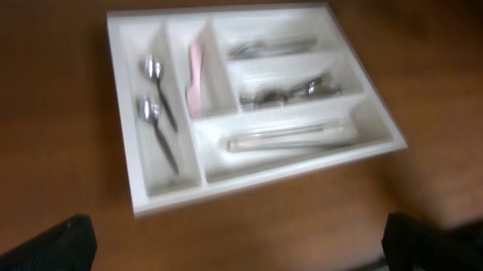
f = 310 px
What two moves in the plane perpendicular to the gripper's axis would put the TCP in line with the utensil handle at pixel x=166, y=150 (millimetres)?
Move the gripper 114 mm to the left and 170 mm down.
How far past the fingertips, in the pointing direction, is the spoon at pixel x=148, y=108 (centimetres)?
36.7 cm from the fingertips.
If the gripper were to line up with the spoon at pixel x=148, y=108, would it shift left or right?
I'm going with left.
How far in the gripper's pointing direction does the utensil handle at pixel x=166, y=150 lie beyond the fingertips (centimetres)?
Something like 32.5 cm.
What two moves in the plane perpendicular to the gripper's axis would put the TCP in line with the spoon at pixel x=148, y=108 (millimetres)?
The alignment correction needed for the spoon at pixel x=148, y=108 in the gripper's frame is 147 mm to the left and 119 mm down.
